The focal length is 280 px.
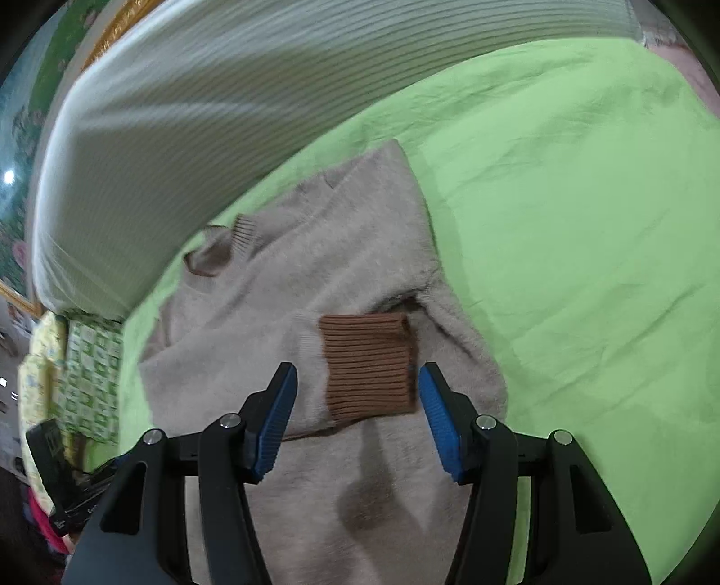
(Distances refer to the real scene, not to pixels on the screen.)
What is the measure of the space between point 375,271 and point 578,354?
150 millimetres

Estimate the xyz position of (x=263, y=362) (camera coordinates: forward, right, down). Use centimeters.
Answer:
(22.3, -7.8, 5.8)

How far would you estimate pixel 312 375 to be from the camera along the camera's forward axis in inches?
7.39

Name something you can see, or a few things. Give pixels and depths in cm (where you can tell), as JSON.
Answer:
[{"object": "ribbed white cushion", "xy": [180, 135], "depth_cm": 23.7}, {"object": "green-and-white patterned cloth", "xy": [90, 374]}, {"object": "bright green sheet", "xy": [563, 225], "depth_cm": 15.2}, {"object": "small beige sweater", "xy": [315, 288], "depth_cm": 22.9}, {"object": "ribbed brown cuff", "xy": [369, 362], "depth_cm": 17.1}]

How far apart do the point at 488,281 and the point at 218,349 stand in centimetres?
25.5

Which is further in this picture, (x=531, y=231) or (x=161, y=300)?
(x=161, y=300)

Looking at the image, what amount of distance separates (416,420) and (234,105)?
0.340m

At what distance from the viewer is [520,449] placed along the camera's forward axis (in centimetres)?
6.5

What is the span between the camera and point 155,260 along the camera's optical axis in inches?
15.09

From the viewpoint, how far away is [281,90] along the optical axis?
233mm

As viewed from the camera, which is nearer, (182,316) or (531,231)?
(531,231)

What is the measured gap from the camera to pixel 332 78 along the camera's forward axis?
9.18 inches

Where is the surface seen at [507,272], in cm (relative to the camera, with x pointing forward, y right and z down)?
(16.4, 10.2, -1.5)

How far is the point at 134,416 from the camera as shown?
378 millimetres

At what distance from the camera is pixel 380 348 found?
0.170m

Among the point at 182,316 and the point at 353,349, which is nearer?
the point at 353,349

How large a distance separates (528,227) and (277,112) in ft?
0.901

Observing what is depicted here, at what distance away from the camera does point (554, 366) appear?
5.11 inches
